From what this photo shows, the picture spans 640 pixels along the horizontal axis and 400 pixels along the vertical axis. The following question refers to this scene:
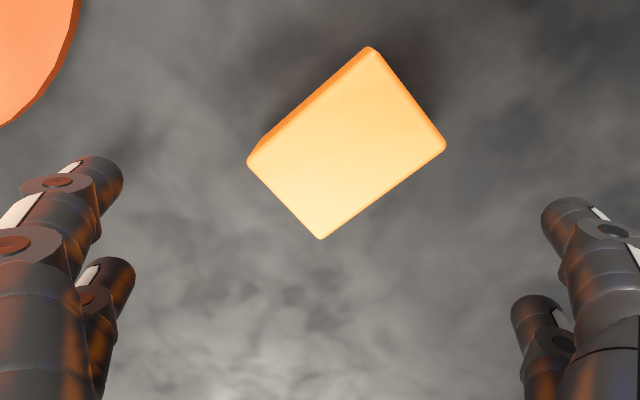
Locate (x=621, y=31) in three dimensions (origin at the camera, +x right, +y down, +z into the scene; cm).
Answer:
(13.1, -7.3, 17.5)

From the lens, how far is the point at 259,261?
9.04 inches

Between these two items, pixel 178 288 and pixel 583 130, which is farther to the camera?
pixel 178 288

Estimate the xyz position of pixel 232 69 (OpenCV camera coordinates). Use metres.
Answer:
(-0.041, -0.061, 0.188)

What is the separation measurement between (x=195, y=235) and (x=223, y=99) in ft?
0.257

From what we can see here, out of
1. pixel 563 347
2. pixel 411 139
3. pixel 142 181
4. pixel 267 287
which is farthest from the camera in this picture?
pixel 267 287

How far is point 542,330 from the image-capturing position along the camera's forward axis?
0.396 ft

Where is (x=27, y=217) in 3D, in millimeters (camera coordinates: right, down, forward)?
(-61, 4, 84)

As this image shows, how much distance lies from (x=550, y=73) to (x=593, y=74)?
0.019 metres

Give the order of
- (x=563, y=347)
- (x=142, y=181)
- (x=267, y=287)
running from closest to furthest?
1. (x=563, y=347)
2. (x=142, y=181)
3. (x=267, y=287)

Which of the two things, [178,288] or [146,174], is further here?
[178,288]

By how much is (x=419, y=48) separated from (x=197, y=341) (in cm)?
21.4

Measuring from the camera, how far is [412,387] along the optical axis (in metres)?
0.263

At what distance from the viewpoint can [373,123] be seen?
0.523 ft

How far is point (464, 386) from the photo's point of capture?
0.260m

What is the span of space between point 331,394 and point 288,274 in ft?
0.320

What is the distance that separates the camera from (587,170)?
0.200m

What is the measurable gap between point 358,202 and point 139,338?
17.9cm

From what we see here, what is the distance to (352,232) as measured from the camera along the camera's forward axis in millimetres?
220

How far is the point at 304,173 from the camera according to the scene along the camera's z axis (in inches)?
6.65

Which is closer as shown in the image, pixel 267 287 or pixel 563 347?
pixel 563 347

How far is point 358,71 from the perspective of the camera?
0.152 metres

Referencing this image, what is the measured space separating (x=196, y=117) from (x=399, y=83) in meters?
0.102
